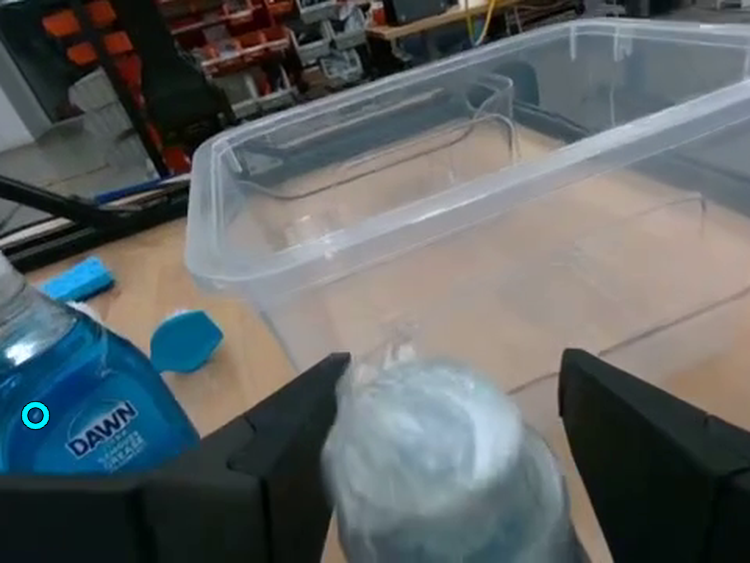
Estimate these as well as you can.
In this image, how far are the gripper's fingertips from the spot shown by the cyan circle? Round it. approximately 19 cm
